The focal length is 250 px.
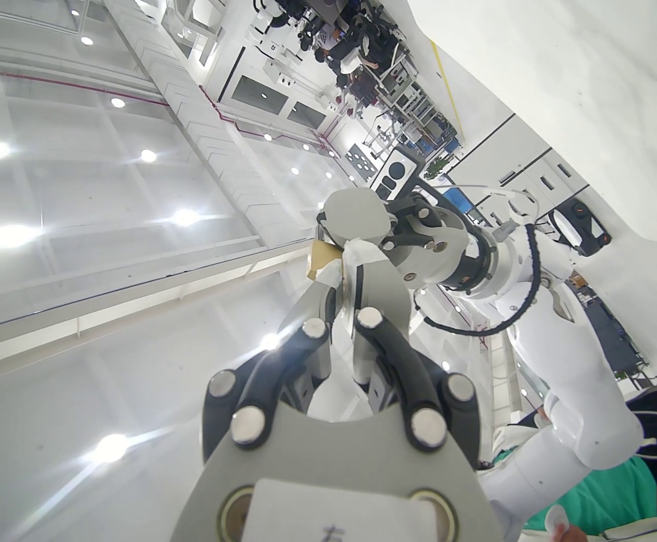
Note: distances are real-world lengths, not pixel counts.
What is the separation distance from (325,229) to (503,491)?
0.600 metres

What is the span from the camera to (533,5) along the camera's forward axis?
20.6 centimetres

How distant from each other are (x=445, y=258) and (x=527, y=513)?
54.9 cm

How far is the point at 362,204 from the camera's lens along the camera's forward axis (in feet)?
0.578

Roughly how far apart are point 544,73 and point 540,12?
0.108 meters

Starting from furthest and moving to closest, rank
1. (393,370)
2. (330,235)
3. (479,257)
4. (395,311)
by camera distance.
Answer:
(479,257), (330,235), (395,311), (393,370)

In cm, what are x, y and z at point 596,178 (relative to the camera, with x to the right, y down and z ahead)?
(43.9, -13.4, 38.2)

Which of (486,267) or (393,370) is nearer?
(393,370)

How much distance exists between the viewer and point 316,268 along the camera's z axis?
0.539 feet

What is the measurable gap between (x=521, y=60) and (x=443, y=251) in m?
0.323

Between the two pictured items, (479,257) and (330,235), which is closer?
(330,235)

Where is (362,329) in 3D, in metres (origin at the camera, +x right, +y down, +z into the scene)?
(0.010, 0.024, 0.083)

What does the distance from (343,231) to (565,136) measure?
1.495ft

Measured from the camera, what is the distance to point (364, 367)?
89mm

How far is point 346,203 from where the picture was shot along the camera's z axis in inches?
6.95

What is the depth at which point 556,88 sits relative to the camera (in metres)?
0.291

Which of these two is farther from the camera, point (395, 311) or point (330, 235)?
point (330, 235)

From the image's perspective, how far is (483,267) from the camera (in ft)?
0.748

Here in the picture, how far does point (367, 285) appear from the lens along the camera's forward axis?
3.83 inches

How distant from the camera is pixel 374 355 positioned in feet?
0.270

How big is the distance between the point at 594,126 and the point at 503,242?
0.228 m

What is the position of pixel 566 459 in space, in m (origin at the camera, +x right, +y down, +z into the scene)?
(0.380, 0.327, 0.358)

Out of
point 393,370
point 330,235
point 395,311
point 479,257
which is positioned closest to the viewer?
point 393,370
